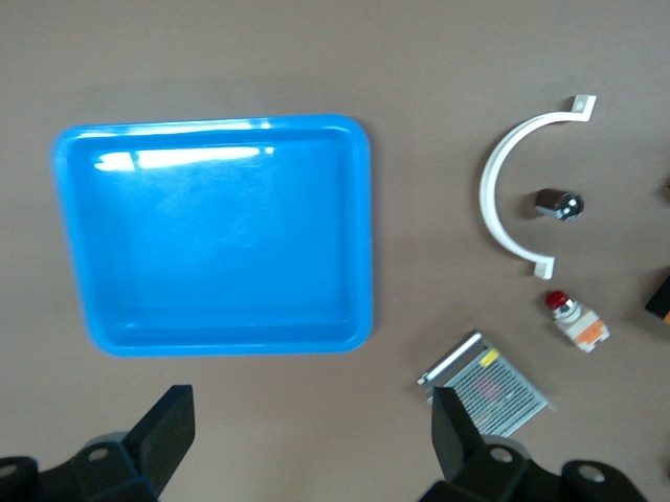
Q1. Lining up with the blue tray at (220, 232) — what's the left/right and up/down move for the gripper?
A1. Left by 0.126 m and up by 0.062 m.

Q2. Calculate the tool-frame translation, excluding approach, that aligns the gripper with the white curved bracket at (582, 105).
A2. Right by 0.261 m and up by 0.194 m.

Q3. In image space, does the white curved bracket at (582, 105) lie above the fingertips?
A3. Yes.

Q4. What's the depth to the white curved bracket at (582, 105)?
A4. Roughly 0.413 m.

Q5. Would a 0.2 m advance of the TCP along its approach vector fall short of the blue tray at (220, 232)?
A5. Yes.

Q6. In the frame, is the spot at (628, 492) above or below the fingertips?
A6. Below.

